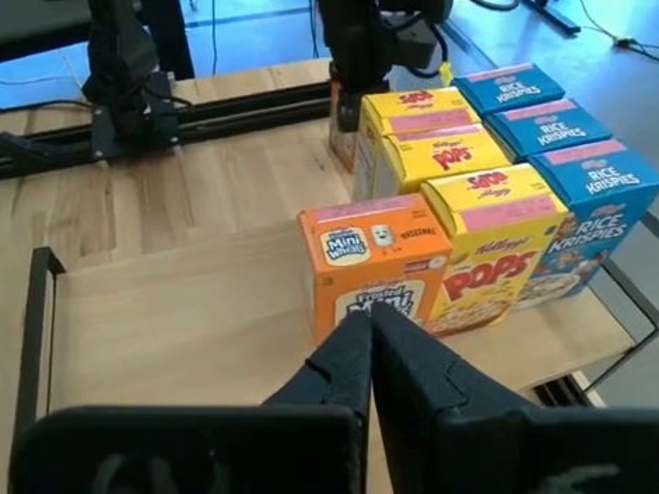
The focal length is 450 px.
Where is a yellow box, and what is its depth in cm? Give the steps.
Location: (426, 109)
Opposite edges: (356, 154), (453, 87)
Apparent size = sqrt((453 - 356)^2 + (154 - 87)^2) = 118 px
Physical size: about 8.3 cm
Depth = focal length * physical size / apparent size = 450 * 8.3 / 118 = 31.7 cm
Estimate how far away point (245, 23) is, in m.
2.791
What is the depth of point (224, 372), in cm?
31.0
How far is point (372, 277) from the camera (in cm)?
23.4
